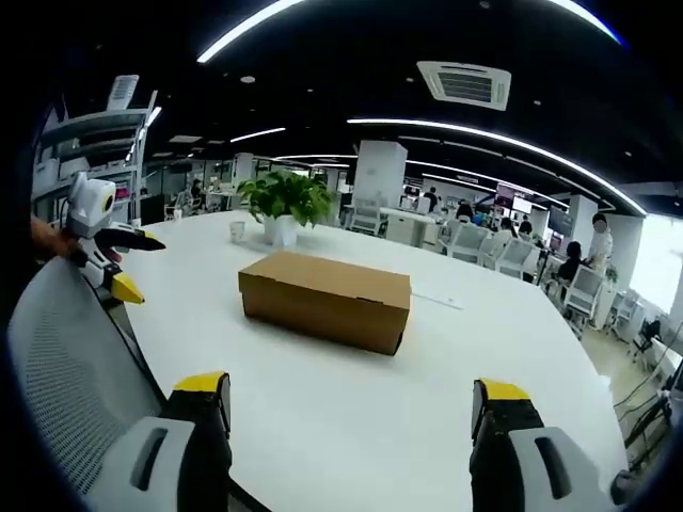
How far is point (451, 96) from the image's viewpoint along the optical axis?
1923 millimetres

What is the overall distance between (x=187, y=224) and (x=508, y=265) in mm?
3189

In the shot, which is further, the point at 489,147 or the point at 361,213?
the point at 489,147

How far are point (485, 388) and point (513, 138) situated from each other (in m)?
4.789

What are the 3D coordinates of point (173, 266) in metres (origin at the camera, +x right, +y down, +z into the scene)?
(-0.561, -0.026, 0.547)

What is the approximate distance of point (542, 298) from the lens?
70.8cm

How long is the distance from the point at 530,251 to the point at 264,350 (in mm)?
3098

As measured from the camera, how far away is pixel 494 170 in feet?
15.787

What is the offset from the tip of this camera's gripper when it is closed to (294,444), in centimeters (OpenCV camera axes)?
(-7.3, 12.6, 5.7)

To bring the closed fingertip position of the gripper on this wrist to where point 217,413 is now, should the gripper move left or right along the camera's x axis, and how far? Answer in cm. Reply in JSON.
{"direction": "left", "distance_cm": 6.6}

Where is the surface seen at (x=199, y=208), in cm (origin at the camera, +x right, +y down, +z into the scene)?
(-394.8, -170.9, 468.6)

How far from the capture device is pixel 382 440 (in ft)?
0.666

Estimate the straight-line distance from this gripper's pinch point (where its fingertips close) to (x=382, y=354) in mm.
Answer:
240

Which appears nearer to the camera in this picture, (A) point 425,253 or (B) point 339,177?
(A) point 425,253

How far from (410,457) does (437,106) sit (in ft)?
13.609

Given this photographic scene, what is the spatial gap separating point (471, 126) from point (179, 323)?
15.114 ft

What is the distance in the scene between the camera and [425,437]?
0.204 meters

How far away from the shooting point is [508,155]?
3.904 m

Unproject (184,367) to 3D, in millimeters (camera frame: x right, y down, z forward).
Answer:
(-243, 135, 240)

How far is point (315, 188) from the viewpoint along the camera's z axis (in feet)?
2.699

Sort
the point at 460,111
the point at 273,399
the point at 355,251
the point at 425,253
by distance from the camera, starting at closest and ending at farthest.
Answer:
the point at 273,399, the point at 355,251, the point at 425,253, the point at 460,111

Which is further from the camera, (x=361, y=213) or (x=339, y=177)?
(x=339, y=177)

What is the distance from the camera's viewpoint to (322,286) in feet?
1.172

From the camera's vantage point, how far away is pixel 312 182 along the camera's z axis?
82.2 cm

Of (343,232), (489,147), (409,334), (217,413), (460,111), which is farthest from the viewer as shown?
(489,147)

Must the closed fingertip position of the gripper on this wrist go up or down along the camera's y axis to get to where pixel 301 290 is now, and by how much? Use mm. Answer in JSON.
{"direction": "up", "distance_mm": 30}

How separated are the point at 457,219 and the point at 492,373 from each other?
104.81 inches
